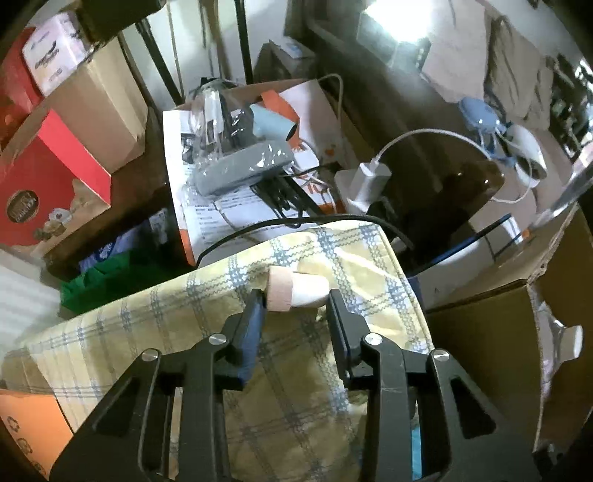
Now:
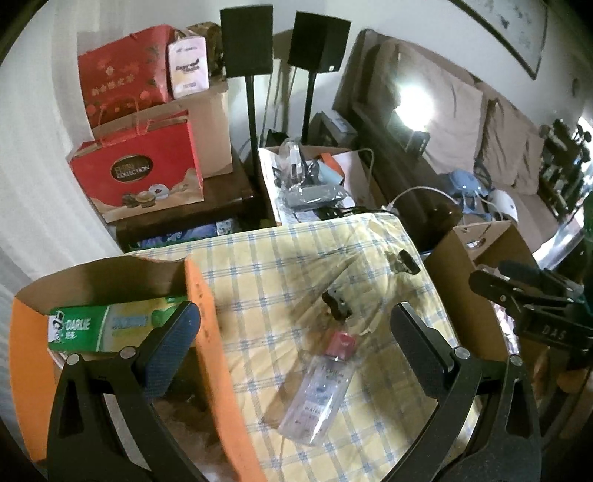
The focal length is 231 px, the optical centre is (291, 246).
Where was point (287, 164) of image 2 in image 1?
[200, 124]
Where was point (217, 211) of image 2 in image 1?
[129, 214]
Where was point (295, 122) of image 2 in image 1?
[235, 61]
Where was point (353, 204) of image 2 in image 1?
[316, 162]
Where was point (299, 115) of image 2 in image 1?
[237, 51]
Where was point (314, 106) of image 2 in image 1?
[256, 37]
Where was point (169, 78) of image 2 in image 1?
[33, 80]
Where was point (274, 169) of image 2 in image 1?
[185, 135]
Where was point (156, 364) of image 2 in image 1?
on the gripper
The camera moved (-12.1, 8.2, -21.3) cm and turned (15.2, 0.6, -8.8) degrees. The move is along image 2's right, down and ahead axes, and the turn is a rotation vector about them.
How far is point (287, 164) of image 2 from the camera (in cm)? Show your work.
In image 1: (200, 124)
Lens distortion: too large to triangulate
Depth ≈ 59.8 cm
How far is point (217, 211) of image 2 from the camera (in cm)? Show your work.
In image 1: (129, 214)
Lens distortion: too large to triangulate
Depth ≈ 58.7 cm
